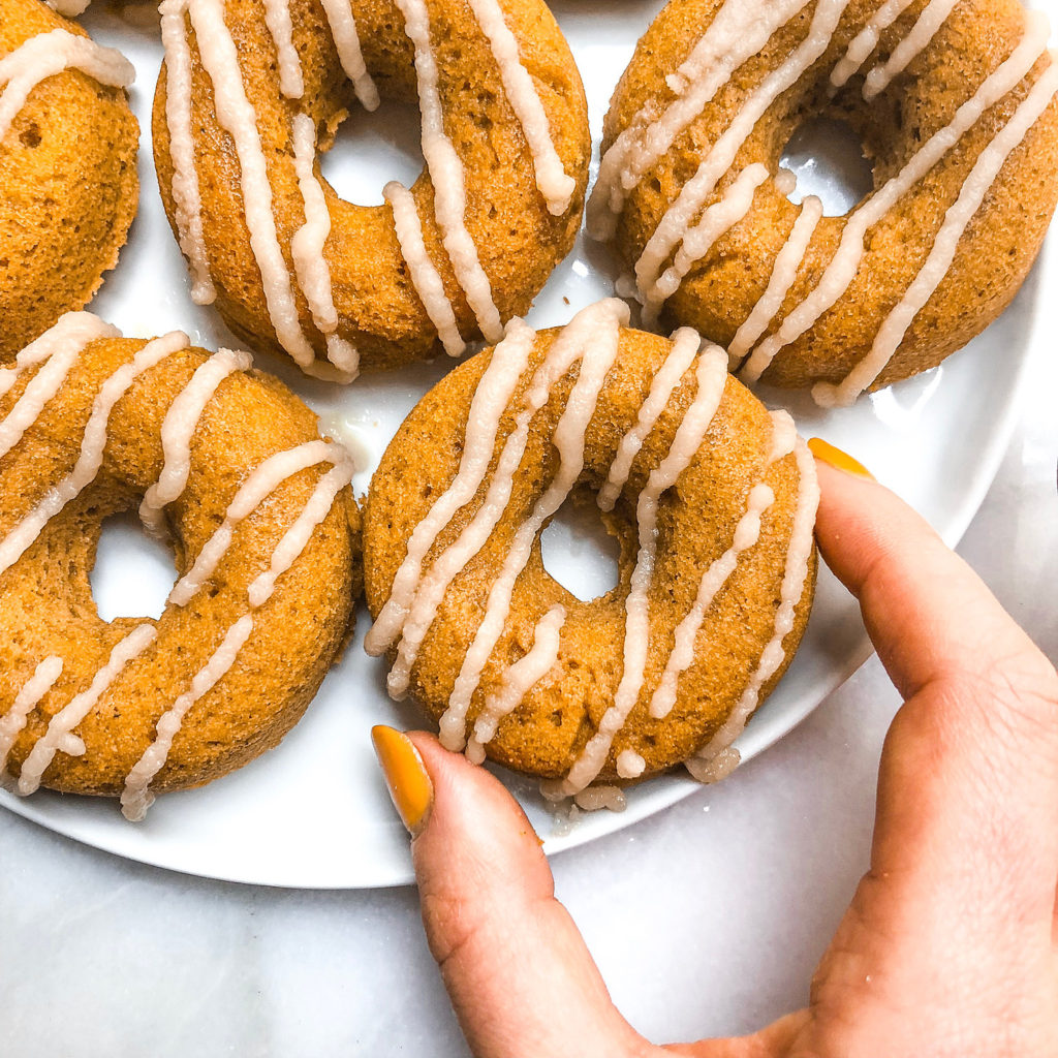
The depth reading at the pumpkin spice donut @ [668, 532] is 0.21 m.
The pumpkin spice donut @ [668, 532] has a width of 0.08 m.
